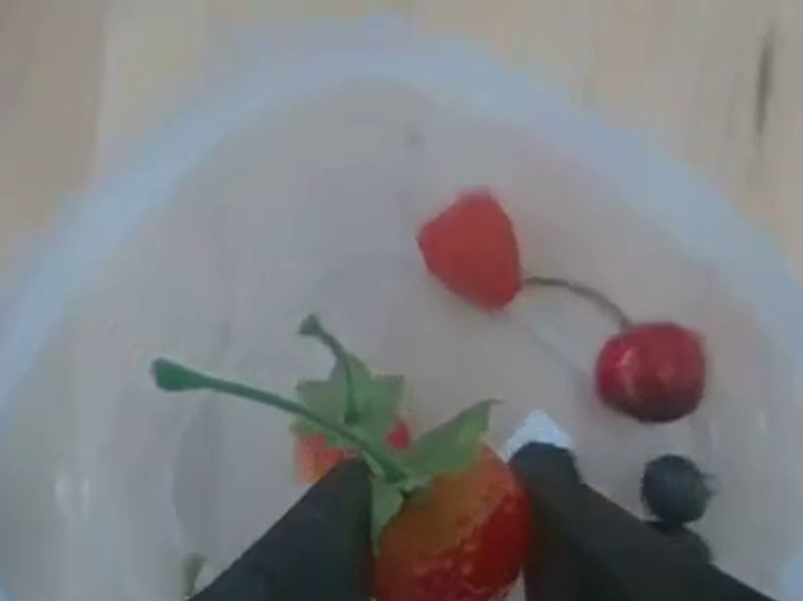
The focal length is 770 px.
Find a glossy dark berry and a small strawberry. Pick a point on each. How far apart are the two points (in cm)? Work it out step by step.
Glossy dark berry: at (675, 485), depth ≈ 16.8 cm
Small strawberry: at (467, 239), depth ≈ 17.7 cm
Difference in the image plane ≈ 7.1 cm
Depth difference = 17.7 - 16.8 = 0.9 cm
Total distance = √(difference in the image plane² + depth difference²) = √(7.1² + 0.9²) = 7.2 cm
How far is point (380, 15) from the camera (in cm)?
21.4
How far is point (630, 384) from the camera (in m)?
0.165
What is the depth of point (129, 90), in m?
0.229
